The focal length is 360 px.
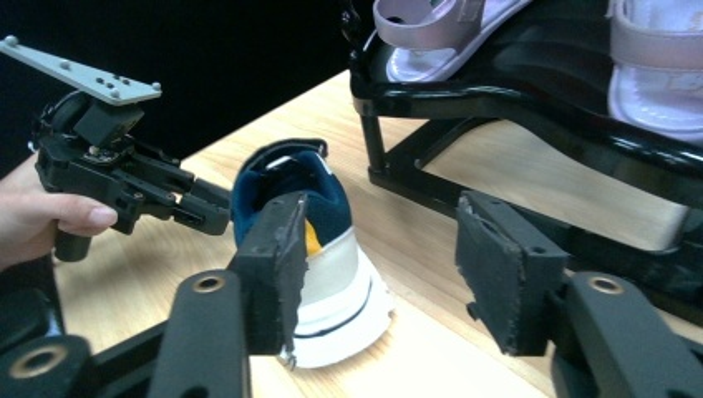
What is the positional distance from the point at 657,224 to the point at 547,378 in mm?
142

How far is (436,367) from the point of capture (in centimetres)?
20.7

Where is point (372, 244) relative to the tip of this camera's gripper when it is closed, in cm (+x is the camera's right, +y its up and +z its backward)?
(0.9, -2.8, -18.0)

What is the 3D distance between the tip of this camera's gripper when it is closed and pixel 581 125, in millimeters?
128

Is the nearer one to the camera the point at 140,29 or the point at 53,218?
the point at 53,218

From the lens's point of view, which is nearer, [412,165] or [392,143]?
[412,165]

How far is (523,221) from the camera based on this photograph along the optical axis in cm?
8.6

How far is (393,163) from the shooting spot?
0.348 meters

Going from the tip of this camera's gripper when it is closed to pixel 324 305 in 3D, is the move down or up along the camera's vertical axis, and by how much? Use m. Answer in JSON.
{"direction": "down", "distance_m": 0.055}

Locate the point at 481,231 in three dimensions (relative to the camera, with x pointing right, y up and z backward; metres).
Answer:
(0.033, -0.008, -0.090)

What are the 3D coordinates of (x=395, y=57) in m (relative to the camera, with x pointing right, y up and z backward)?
(0.033, 0.104, -0.263)

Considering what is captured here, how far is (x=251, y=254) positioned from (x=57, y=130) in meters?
0.260

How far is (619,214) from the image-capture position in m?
0.258

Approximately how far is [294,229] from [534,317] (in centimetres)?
5.8

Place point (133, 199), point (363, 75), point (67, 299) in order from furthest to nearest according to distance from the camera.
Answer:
point (67, 299), point (363, 75), point (133, 199)

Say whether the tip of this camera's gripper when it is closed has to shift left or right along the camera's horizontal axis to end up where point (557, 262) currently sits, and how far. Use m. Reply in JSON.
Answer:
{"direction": "right", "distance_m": 0.033}

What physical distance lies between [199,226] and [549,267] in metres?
0.272

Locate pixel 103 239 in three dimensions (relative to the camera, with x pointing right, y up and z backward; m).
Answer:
(-0.266, -0.043, -0.386)

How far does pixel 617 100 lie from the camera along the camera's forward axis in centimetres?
16.7

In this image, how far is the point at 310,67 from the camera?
4.027 ft

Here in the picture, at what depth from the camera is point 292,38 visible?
1.142 m

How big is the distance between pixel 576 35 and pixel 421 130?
7.22 inches

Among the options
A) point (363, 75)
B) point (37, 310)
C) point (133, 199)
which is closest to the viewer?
point (133, 199)

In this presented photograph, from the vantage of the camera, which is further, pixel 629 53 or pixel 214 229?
pixel 214 229

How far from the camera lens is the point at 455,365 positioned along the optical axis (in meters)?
0.206

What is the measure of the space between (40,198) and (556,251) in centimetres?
31.5

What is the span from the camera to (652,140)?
15.3 cm
